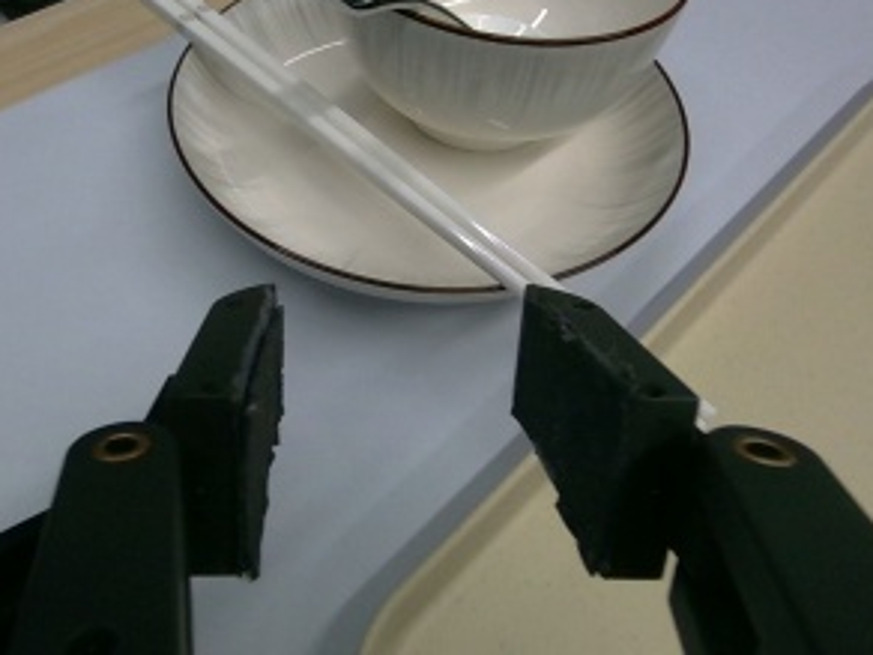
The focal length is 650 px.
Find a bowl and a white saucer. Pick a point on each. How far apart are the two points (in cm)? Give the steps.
Bowl: pixel (575, 1), depth ≈ 23.9 cm
White saucer: pixel (569, 198), depth ≈ 23.2 cm
Offset in the image plane ≈ 7.5 cm
Depth offset = 23.9 − 23.2 = 0.7 cm
Straight-line distance = √(offset in the image plane² + depth offset²) = √(7.5² + 0.7²) = 7.5 cm
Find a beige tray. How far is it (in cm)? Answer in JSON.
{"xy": [817, 333], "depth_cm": 21.0}
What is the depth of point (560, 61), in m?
0.180
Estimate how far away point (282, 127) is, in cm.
25.4
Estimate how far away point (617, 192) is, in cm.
22.7
